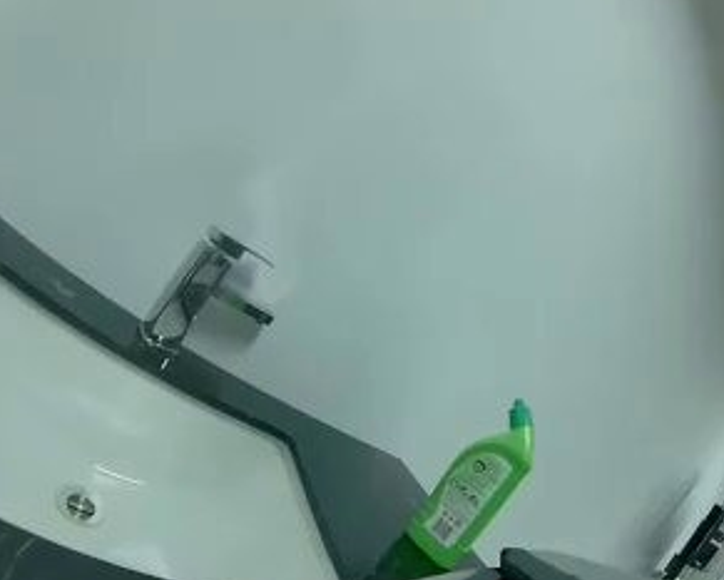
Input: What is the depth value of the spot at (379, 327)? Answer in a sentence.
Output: The spot at (379, 327) lies at roughly 0.671 meters from the camera.
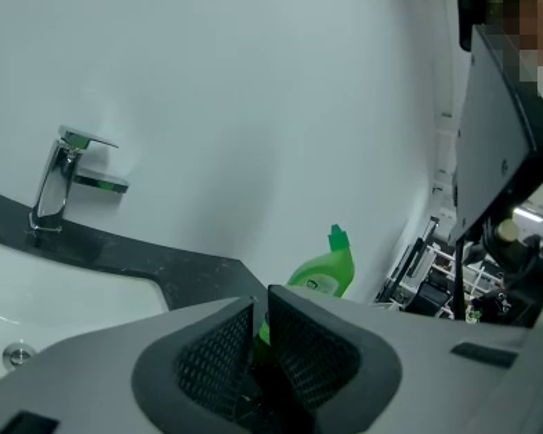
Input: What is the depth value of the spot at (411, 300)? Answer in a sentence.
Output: The spot at (411, 300) lies at roughly 2.790 meters from the camera.
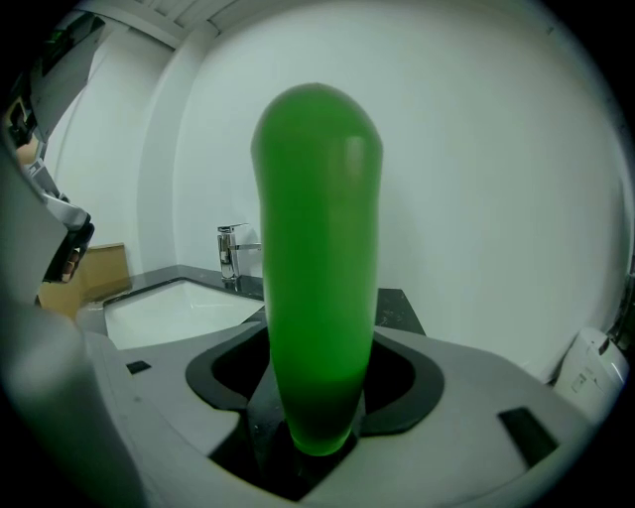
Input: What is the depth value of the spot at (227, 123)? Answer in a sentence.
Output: The spot at (227, 123) lies at roughly 0.424 meters from the camera.
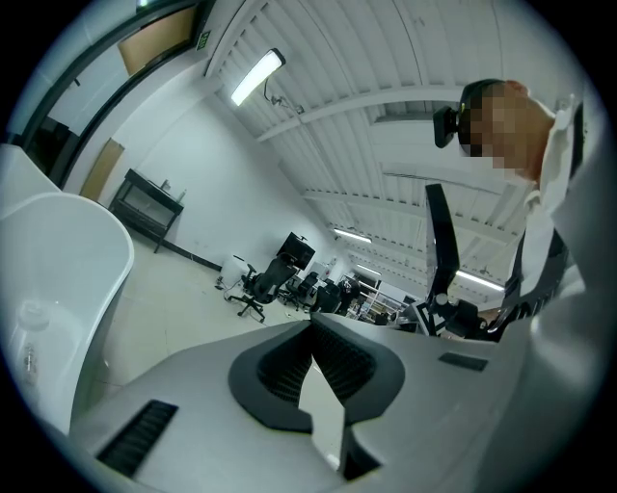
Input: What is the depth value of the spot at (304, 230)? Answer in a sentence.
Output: The spot at (304, 230) lies at roughly 4.213 meters from the camera.
